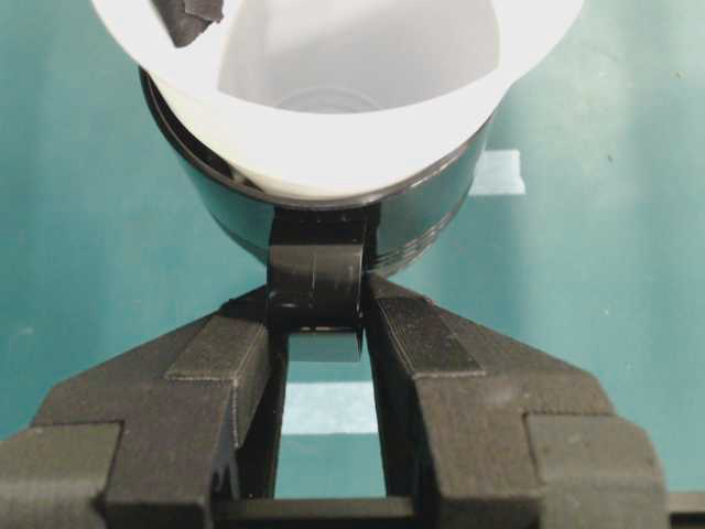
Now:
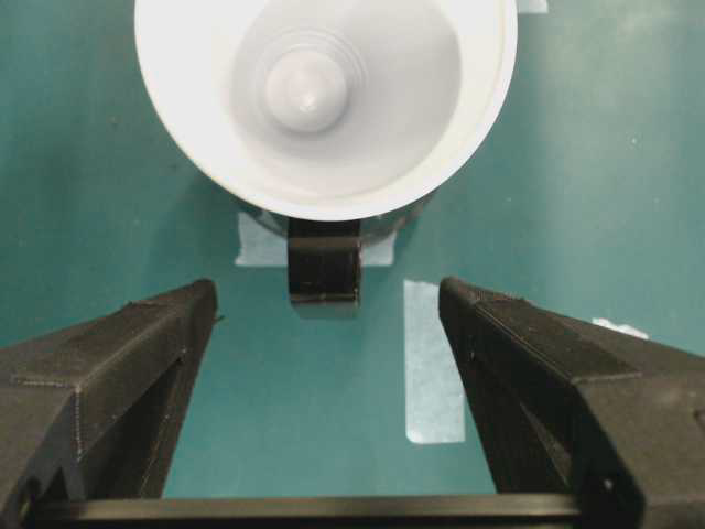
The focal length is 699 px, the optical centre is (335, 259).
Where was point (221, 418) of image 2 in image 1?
out of view
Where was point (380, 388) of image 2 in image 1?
out of view
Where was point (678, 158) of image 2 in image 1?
[647, 329]
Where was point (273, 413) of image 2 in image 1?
out of view
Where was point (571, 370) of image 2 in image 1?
on the gripper
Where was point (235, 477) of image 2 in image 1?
out of view
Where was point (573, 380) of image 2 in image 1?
on the gripper
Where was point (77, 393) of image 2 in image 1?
on the gripper
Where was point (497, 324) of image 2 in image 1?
on the gripper
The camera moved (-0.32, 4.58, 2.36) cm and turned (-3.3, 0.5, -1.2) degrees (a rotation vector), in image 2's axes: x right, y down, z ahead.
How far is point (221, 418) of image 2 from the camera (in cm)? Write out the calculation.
Match in image 1: out of view, so can't triangulate
Estimated depth: about 21.7 cm
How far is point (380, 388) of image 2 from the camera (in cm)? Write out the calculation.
Match in image 1: out of view, so can't triangulate
Estimated depth: about 21.6 cm
